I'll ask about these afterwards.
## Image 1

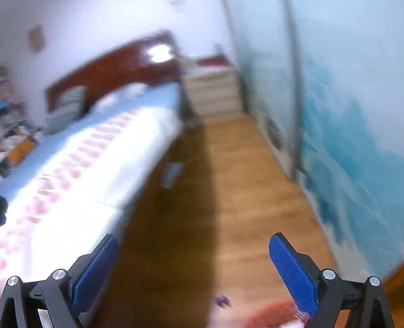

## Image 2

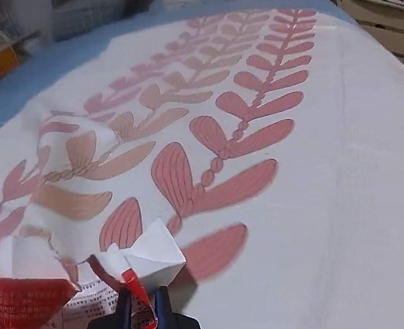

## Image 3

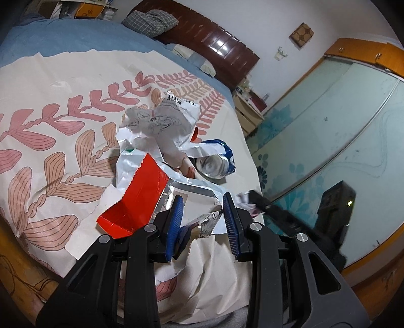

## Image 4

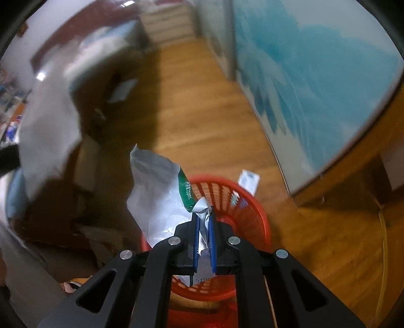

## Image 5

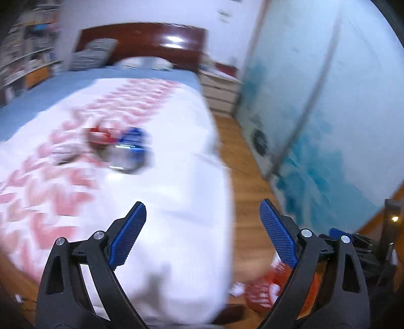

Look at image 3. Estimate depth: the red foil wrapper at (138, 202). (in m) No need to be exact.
0.12 m.

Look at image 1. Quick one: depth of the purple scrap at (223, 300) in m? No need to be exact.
0.58 m.

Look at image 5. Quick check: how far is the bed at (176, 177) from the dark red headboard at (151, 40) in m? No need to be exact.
2.03 m.

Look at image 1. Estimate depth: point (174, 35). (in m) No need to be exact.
1.78 m.

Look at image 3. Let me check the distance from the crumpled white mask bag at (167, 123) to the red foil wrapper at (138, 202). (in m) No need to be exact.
0.14 m.

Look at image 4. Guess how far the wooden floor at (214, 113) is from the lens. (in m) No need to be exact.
0.76 m.

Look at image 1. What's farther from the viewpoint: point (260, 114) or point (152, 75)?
Point (152, 75).

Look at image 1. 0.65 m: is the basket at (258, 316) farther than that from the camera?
No.

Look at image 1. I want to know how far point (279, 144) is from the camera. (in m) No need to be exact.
1.16 m.

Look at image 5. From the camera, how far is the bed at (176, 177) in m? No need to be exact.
0.29 m.

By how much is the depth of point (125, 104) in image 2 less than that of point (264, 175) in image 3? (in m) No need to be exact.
1.09 m.

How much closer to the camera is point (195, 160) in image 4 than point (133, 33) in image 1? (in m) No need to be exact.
1.06 m.

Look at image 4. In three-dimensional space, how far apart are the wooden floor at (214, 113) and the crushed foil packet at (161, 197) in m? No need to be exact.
0.70 m.

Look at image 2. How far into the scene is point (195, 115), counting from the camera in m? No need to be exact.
0.30 m.

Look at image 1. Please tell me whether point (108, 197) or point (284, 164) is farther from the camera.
Point (284, 164).

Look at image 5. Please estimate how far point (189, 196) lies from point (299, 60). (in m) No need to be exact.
1.26 m.

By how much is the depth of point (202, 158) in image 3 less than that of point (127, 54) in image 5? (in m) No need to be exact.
1.14 m.

